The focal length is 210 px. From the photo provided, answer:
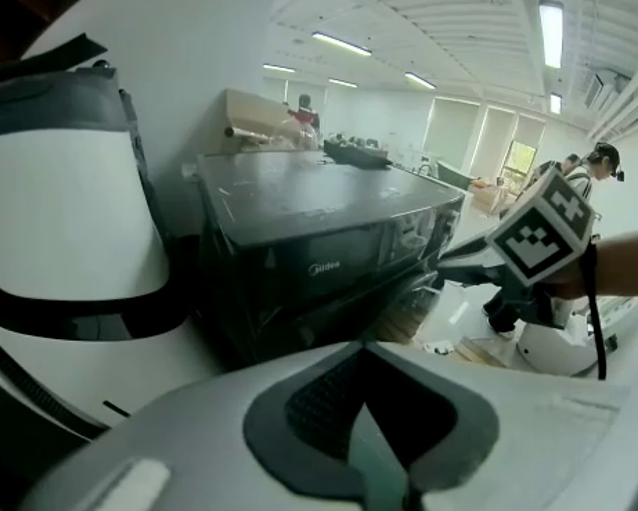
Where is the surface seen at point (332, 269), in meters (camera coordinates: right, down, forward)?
(0.019, 0.019, 0.285)

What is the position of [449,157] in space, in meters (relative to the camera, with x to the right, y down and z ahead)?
(3.200, -2.485, 4.217)

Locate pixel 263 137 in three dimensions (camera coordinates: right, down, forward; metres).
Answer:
(-0.288, -0.566, 0.934)

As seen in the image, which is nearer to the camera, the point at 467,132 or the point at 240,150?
the point at 240,150

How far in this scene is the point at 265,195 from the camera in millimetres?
323

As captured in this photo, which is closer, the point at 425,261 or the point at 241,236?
the point at 241,236

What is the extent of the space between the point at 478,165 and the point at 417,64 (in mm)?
2771

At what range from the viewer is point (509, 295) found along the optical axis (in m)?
0.158

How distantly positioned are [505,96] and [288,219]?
5.674 meters

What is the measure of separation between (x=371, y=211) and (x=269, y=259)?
0.171 metres

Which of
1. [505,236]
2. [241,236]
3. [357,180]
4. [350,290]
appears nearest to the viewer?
[505,236]

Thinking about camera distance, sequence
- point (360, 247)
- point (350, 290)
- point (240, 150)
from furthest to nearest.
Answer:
point (240, 150), point (350, 290), point (360, 247)

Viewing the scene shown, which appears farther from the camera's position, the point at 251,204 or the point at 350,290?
the point at 350,290

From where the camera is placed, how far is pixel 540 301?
145 millimetres

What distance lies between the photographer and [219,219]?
0.254 meters

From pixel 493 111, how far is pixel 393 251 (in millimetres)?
5929

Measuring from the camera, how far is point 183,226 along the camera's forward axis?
54.76 inches

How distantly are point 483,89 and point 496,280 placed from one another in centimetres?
558.3

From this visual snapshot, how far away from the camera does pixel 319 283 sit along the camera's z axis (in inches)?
11.26

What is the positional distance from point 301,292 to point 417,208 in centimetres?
24.3

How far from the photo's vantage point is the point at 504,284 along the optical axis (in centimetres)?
16.0

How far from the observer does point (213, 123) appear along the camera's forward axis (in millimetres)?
1190

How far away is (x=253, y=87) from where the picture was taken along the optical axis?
1.201 m
